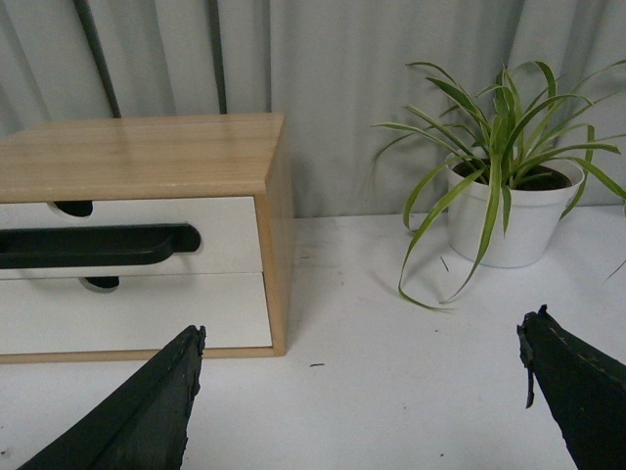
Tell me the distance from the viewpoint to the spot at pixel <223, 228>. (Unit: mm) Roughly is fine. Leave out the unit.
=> 339
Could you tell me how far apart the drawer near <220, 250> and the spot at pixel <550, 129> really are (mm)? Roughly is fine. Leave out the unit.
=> 517
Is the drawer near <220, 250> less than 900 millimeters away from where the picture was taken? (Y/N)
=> Y
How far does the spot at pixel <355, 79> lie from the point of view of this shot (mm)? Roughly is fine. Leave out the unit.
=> 571
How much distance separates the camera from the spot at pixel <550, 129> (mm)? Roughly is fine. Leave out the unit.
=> 572
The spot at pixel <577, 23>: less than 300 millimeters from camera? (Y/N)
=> N
